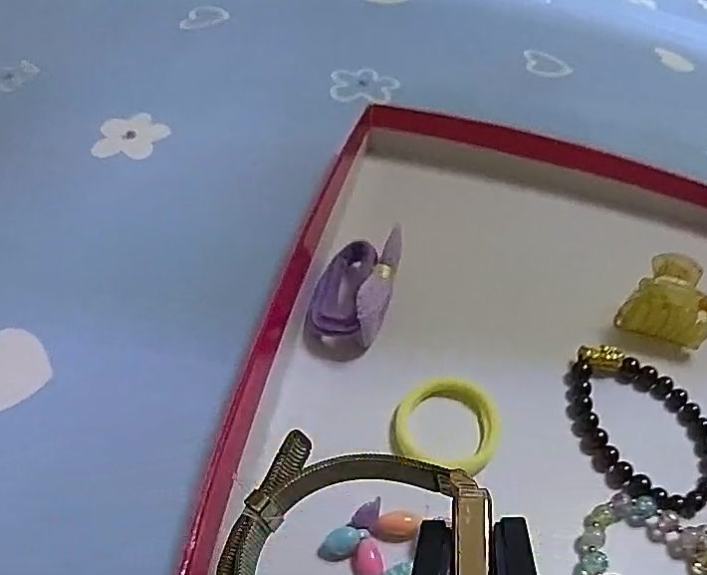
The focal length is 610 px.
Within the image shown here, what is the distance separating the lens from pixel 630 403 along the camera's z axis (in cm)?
21.4

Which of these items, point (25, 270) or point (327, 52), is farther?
point (327, 52)

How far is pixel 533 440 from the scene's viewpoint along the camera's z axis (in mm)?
201

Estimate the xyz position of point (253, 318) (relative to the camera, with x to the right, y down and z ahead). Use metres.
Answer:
(-0.038, 0.011, 0.233)

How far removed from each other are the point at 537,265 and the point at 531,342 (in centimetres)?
4.6

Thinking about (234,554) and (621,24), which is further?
(621,24)

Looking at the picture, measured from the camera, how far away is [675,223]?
29.6cm

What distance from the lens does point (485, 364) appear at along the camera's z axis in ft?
0.733

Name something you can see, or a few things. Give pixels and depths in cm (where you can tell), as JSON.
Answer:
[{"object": "gold watch", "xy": [470, 569], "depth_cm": 9.9}, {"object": "purple bow", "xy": [353, 298], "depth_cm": 22.1}, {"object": "dark bead bracelet", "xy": [647, 432]}, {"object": "blue bedspread", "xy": [15, 198], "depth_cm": 27.6}, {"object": "yellow hair ring", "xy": [448, 420]}]

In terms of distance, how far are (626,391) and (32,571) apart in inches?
8.75

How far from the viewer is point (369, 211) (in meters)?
0.280

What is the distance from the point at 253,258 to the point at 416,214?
7.7 cm

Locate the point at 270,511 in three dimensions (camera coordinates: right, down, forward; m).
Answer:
(-0.020, 0.050, 0.134)

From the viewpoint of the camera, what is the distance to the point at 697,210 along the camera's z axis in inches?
11.50

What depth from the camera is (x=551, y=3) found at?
19.21 inches

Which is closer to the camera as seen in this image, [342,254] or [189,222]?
[342,254]

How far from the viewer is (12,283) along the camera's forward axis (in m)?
0.238

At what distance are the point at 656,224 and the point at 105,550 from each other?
0.955ft
